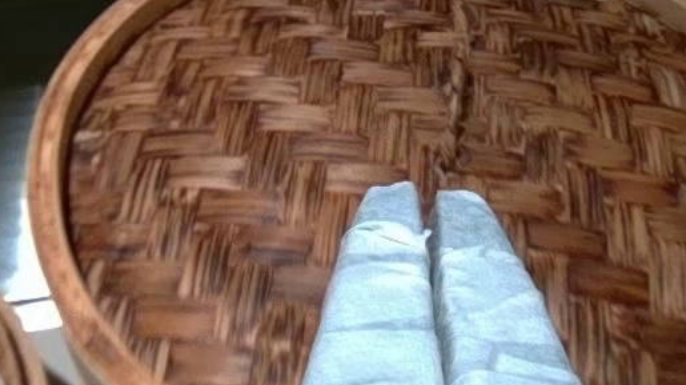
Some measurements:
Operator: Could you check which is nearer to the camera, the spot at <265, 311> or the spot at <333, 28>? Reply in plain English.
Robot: Pretty sure it's the spot at <265, 311>.
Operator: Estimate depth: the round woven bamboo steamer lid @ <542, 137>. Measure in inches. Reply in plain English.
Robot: Roughly 11.1 inches.
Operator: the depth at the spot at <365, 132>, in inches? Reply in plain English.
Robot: I'd estimate 11.1 inches.
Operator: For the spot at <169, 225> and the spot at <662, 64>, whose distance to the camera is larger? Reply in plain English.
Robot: the spot at <662, 64>
